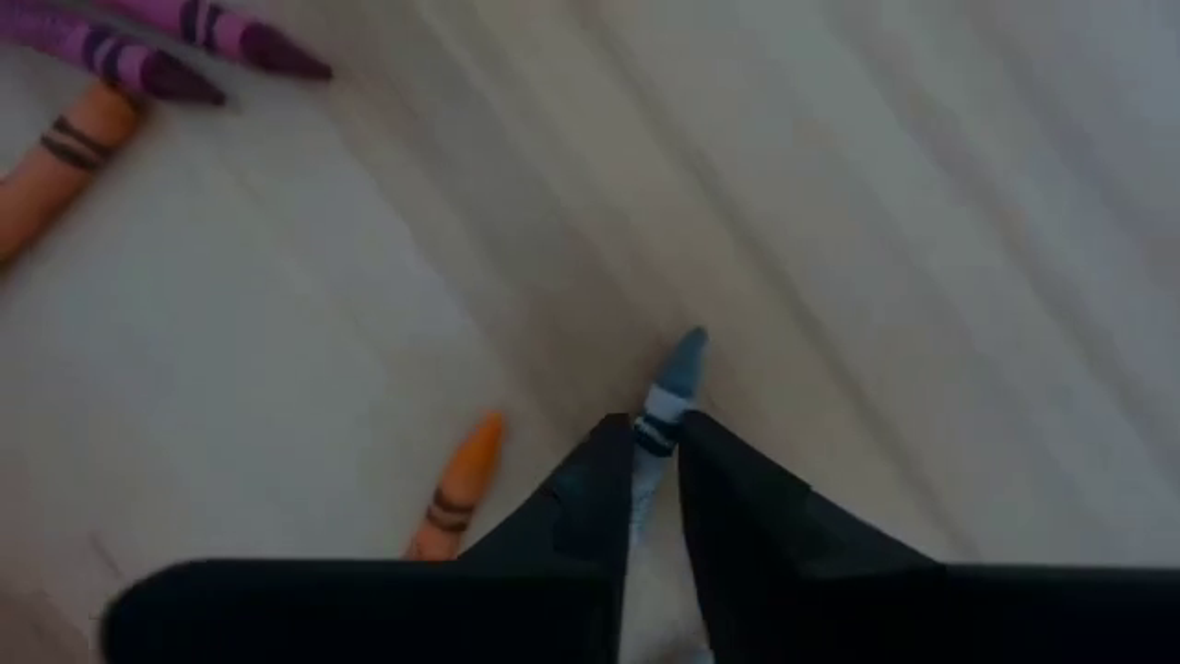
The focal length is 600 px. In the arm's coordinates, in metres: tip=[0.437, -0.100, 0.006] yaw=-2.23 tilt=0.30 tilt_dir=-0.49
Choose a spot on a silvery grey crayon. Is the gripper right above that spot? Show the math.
Silvery grey crayon: pixel (668, 391)
Going straight down, the gripper lands at: (653, 426)
Gap right in the picture ≈ 0.002 m
Gap up in the picture ≈ 0.007 m
Picture right, in the arm's axes = (cos(yaw), sin(yaw)) = (cos(-2.23), sin(-2.23)) = (-0.612, -0.790)
Picture up, in the arm's axes = (-sin(yaw), cos(yaw)) = (0.790, -0.612)
Move = gap right × picture right + gap up × picture up = 0.002 × (-0.612, -0.790) + 0.007 × (0.790, -0.612) = (0.004, -0.006) m
New position = tip + move = (0.437, -0.100) + (0.004, -0.006) = (0.441, -0.106) m
Length of the move = √(0.004² + (-0.006)²) = 0.007 m
Lined up (within 0.02 m)? 0.007 < 0.02, so yes
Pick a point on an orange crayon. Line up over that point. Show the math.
Orange crayon: pixel (458, 487)
Going straight down, the gripper lands at: (653, 426)
Gap right in the picture ≈ -0.037 m
Gap up in the picture ≈ -0.012 m
Picture right, in the arm's axes = (cos(yaw), sin(yaw)) = (cos(-2.23), sin(-2.23)) = (-0.612, -0.790)
Picture up, in the arm's axes = (-sin(yaw), cos(yaw)) = (0.790, -0.612)
Move = gap right × picture right + gap up × picture up = -0.037 × (-0.612, -0.790) + (-0.012) × (0.790, -0.612) = (0.013, 0.037) m
New position = tip + move = (0.437, -0.100) + (0.013, 0.037) = (0.450, -0.063) m
Length of the move = √(0.013² + 0.037²) = 0.039 m
Already lined up (within 0.02 m)? 0.039 ≥ 0.02, so no
